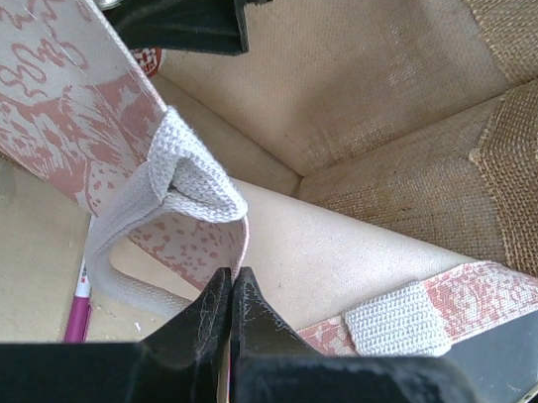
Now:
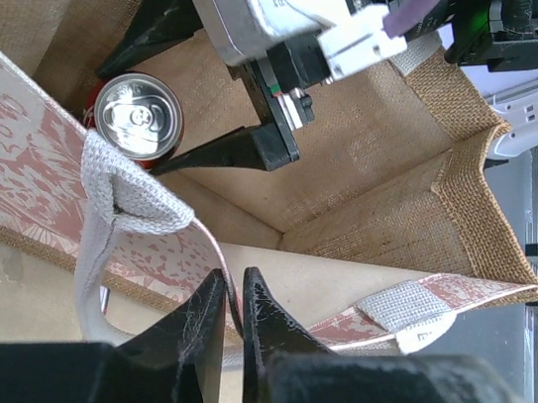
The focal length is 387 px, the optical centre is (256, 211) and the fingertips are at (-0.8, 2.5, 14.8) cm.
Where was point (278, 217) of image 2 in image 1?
[299, 158]
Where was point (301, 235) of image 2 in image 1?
[317, 182]
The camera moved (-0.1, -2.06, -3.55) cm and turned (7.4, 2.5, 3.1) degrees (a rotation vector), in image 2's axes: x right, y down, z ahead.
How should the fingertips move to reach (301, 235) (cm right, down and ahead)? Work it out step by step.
In image 1: (317, 182)
Lens distortion: small
Corrected for the turn = (317, 182) rotated by (-7.4, -2.5, -3.1) degrees = (299, 229)
Disparity in y = 229 - 235 = -6 px, too small to triangulate
Depth ≈ 39.7 cm
Right of the camera = (x - centre x) × depth / focal length = (301 - 256) × 39.7 / 387 = 4.6 cm
Down from the camera = (y - centre y) × depth / focal length = (235 - 211) × 39.7 / 387 = 2.5 cm
Offset = (right, down, depth) - fingertips = (4.6, 2.5, 39.7) - (-0.8, 2.5, 14.8) = (5.4, 0.0, 24.9) cm
Between the fingers? no
